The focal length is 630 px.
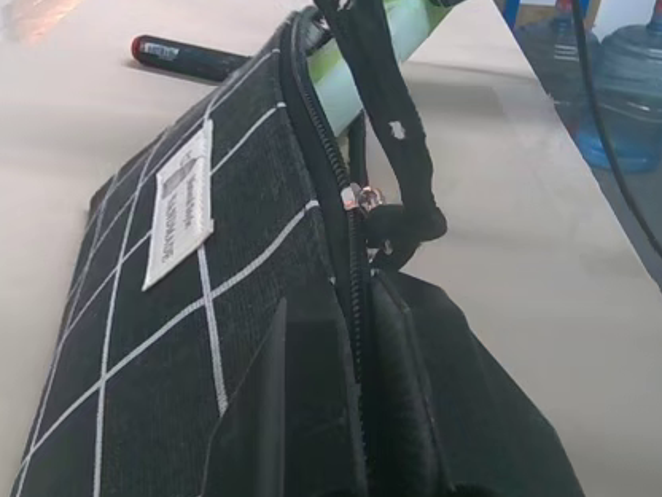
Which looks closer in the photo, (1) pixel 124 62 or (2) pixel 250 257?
(2) pixel 250 257

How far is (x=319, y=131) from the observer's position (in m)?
0.15

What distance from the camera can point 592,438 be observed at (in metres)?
0.20

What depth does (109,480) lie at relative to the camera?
138mm

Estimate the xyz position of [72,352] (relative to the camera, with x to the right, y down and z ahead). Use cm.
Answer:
(-7.9, 3.2, 18.8)

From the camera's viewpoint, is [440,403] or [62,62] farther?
[62,62]

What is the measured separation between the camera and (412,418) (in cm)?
6.4

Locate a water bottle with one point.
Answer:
[640, 66]

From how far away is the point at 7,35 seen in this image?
47.4cm

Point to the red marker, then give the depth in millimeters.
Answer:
(186,56), 396 millimeters

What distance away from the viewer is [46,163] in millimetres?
322

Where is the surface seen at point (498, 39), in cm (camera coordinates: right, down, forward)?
(12.9, -16.1, 49.4)

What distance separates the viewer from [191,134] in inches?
8.42

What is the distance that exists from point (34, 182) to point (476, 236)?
0.704 ft

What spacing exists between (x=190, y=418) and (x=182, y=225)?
0.07 metres

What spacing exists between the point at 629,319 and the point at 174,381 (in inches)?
7.05

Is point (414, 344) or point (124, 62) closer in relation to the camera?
point (414, 344)

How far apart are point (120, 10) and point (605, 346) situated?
0.47 metres

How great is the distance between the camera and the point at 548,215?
296mm
